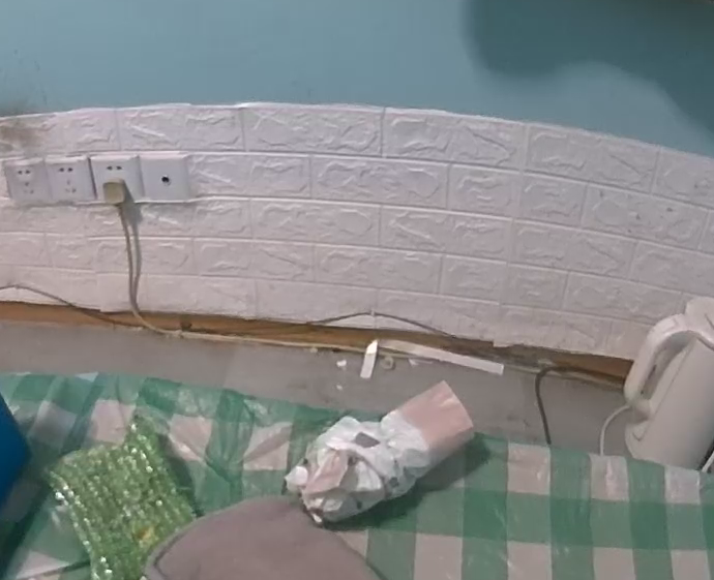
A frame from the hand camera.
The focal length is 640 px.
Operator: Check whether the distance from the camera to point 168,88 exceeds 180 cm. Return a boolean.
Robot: False
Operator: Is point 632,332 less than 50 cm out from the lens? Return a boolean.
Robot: False
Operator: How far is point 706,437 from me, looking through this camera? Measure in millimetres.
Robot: 831 mm
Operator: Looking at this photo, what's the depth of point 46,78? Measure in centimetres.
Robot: 86.0 cm
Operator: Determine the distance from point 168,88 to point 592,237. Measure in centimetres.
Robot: 64.2 cm
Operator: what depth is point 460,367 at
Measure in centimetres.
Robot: 104.6 cm
